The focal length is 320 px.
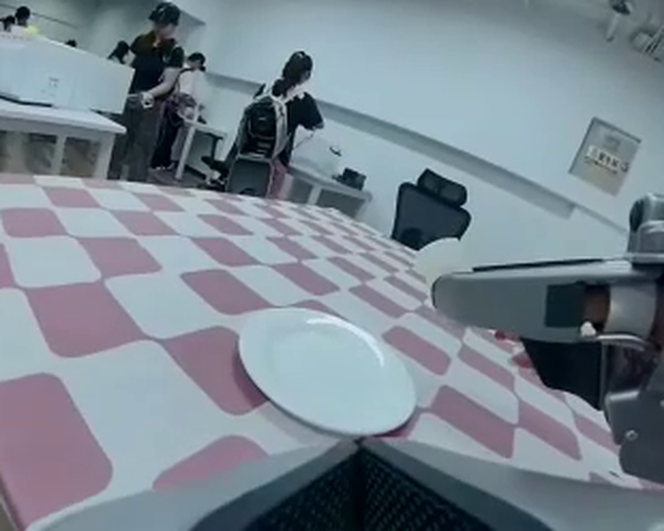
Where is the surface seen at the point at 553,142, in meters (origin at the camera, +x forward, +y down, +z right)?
(2.337, -1.077, 1.864)

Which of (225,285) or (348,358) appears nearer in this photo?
(348,358)

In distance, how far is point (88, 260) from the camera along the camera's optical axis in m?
0.265

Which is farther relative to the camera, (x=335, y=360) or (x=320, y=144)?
(x=320, y=144)

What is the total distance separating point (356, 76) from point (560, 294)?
3597 mm

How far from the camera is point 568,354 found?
6.00 inches

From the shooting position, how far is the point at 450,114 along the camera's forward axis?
2733 millimetres

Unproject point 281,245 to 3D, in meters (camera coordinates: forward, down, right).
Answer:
(0.524, -0.034, -0.082)

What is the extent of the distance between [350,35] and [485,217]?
2396mm

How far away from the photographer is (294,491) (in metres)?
0.075

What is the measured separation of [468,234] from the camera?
9.129 feet

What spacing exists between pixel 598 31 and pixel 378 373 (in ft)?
11.905

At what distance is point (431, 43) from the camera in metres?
2.732

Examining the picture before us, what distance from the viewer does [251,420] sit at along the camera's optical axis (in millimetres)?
183

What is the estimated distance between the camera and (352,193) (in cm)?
281.8

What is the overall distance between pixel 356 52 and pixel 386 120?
87.7cm

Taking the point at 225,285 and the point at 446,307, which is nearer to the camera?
the point at 446,307
